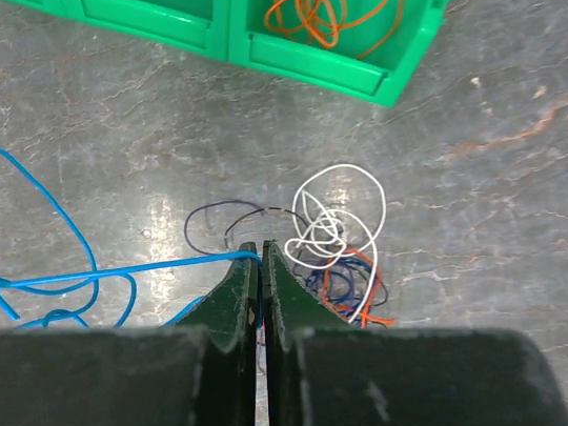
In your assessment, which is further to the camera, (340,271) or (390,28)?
(340,271)

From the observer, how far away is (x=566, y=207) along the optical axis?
32.4cm

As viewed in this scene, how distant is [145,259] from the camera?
1.137ft

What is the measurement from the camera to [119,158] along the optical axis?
0.33m

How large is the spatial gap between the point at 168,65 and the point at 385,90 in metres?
0.17

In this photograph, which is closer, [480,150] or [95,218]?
[480,150]

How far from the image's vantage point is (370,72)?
0.885 feet

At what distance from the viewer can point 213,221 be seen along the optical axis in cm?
33.8

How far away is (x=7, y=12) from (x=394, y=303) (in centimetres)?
39.4

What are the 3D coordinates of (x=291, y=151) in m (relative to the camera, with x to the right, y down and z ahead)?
(0.006, -0.048, 0.326)

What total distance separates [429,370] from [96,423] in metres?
0.03

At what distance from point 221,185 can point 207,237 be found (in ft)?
0.15

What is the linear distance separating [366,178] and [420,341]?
300 mm

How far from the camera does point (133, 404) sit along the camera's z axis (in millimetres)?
31

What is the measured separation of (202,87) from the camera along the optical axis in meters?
0.32

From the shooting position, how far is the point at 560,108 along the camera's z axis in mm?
312

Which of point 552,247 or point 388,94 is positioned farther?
point 552,247

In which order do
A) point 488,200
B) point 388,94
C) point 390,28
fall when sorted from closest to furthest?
point 388,94
point 390,28
point 488,200

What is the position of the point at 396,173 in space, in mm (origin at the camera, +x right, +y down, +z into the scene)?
(87, -31, 325)

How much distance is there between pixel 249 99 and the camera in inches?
12.59

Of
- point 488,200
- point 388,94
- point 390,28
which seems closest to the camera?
point 388,94

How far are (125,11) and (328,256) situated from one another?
23.2cm

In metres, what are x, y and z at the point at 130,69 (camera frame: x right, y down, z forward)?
(-0.122, -0.114, 0.320)
